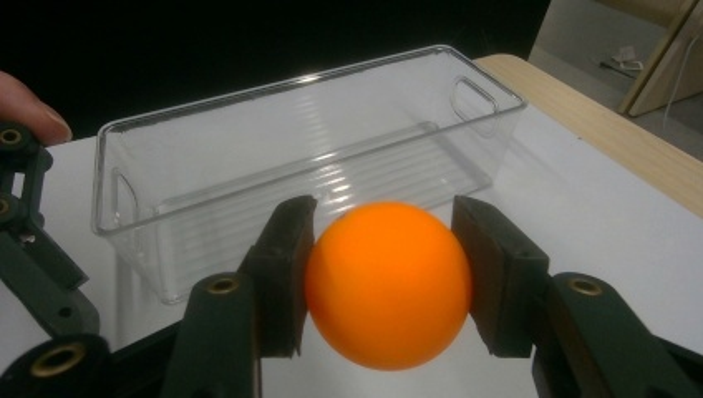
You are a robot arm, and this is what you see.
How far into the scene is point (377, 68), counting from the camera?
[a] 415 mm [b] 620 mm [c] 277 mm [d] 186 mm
[c] 277 mm
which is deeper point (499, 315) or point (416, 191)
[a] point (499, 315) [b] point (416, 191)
[b] point (416, 191)
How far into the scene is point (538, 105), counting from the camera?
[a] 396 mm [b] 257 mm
[a] 396 mm
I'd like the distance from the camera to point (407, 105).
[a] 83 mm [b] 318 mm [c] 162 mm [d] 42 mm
[b] 318 mm
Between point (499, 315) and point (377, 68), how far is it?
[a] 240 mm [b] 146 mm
[a] 240 mm
